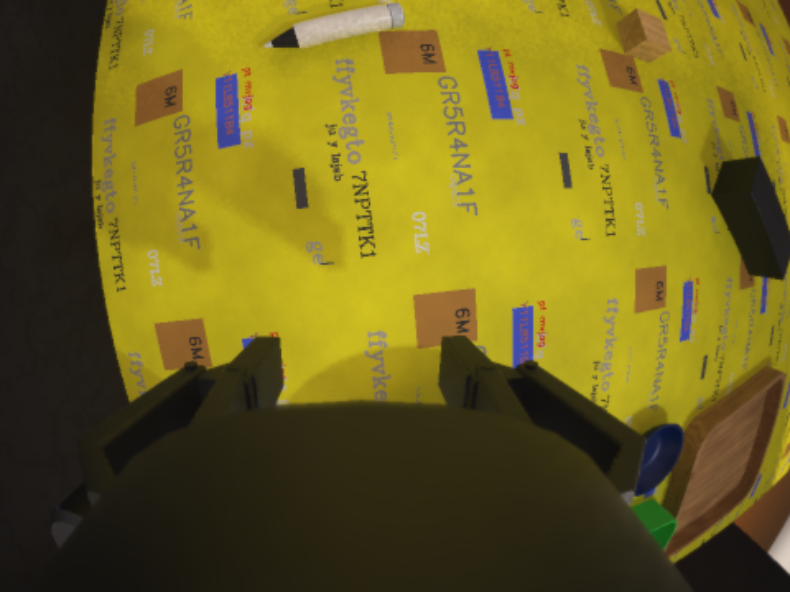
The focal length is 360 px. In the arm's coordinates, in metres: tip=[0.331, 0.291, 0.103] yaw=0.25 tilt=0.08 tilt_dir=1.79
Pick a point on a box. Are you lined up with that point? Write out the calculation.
Box: pixel (741, 216)
Spot straight below the gripper: (360, 321)
Gap right in the image ≈ 0.333 m
Gap up in the image ≈ 0.087 m
Image right, in the arm's axes = (cos(yaw), sin(yaw)) = (cos(0.25), sin(0.25)) = (0.969, 0.247)
Image up, in the arm's axes = (-sin(yaw), cos(yaw)) = (-0.247, 0.969)
Move = gap right · image right + gap up · image up = 0.333 · (0.969, 0.247) + 0.087 · (-0.247, 0.969) = (0.301, 0.167) m
Target = tip + move = (0.331, 0.291) + (0.301, 0.167) = (0.632, 0.458) m
Length of the move = √(0.301² + 0.167²) = 0.344 m
Lined up (within 0.02 m)? 0.344 ≥ 0.02, so no
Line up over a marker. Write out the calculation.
Marker: pixel (341, 27)
Spot straight below the gripper: (360, 321)
Gap right in the image ≈ -0.010 m
Gap up in the image ≈ 0.182 m
Image right, in the arm's axes = (cos(yaw), sin(yaw)) = (cos(0.25), sin(0.25)) = (0.969, 0.247)
Image up, in the arm's axes = (-sin(yaw), cos(yaw)) = (-0.247, 0.969)
Move = gap right · image right + gap up · image up = -0.010 · (0.969, 0.247) + 0.182 · (-0.247, 0.969) = (-0.055, 0.174) m
Target = tip + move = (0.331, 0.291) + (-0.055, 0.174) = (0.276, 0.465) m
Length of the move = √((-0.055)² + 0.174²) = 0.182 m
Lined up before moving (within 0.02 m)? 0.182 ≥ 0.02, so no
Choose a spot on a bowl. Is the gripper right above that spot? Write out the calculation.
Bowl: pixel (659, 456)
Spot straight below the gripper: (360, 321)
Gap right in the image ≈ 0.281 m
Gap up in the image ≈ -0.138 m
Image right, in the arm's axes = (cos(yaw), sin(yaw)) = (cos(0.25), sin(0.25)) = (0.969, 0.247)
Image up, in the arm's axes = (-sin(yaw), cos(yaw)) = (-0.247, 0.969)
Move = gap right · image right + gap up · image up = 0.281 · (0.969, 0.247) + (-0.138) · (-0.247, 0.969) = (0.306, -0.064) m
Target = tip + move = (0.331, 0.291) + (0.306, -0.064) = (0.637, 0.227) m
Length of the move = √(0.306² + (-0.064)²) = 0.313 m
Lined up (within 0.02 m)? 0.313 ≥ 0.02, so no
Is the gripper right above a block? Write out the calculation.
Block: pixel (642, 37)
Spot straight below the gripper: (360, 321)
Gap right in the image ≈ 0.214 m
Gap up in the image ≈ 0.214 m
Image right, in the arm's axes = (cos(yaw), sin(yaw)) = (cos(0.25), sin(0.25)) = (0.969, 0.247)
Image up, in the arm's axes = (-sin(yaw), cos(yaw)) = (-0.247, 0.969)
Move = gap right · image right + gap up · image up = 0.214 · (0.969, 0.247) + 0.214 · (-0.247, 0.969) = (0.155, 0.260) m
Target = tip + move = (0.331, 0.291) + (0.155, 0.260) = (0.486, 0.551) m
Length of the move = √(0.155² + 0.260²) = 0.303 m
Lined up (within 0.02 m)? 0.303 ≥ 0.02, so no
